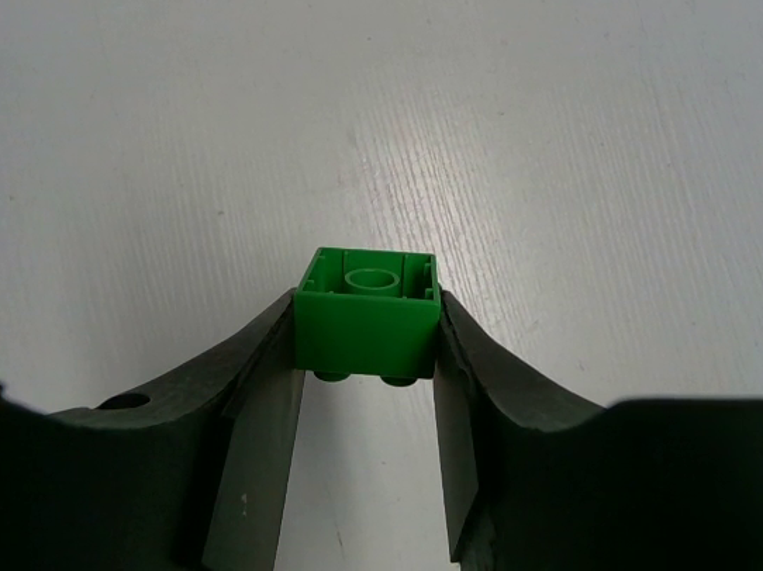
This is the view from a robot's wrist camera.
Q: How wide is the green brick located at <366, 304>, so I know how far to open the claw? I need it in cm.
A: 3.3
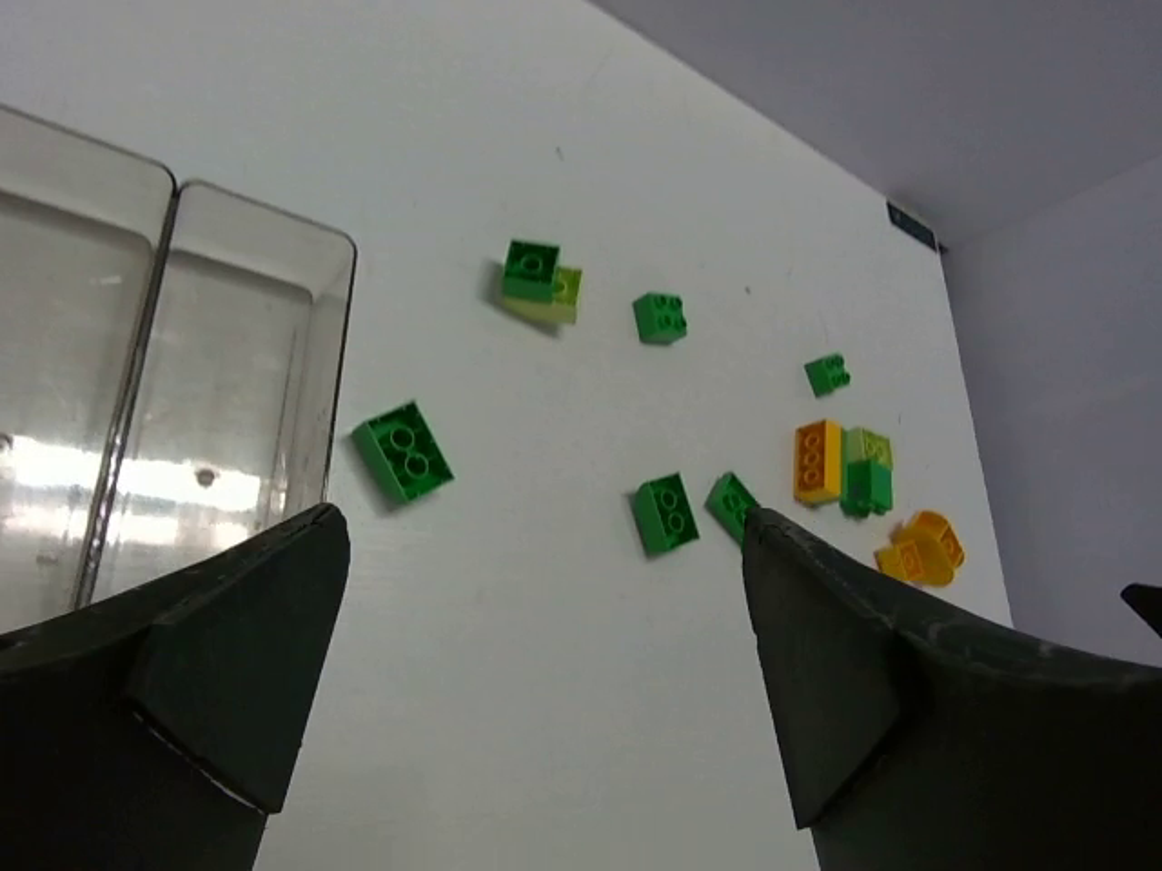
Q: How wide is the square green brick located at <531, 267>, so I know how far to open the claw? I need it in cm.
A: 3.1
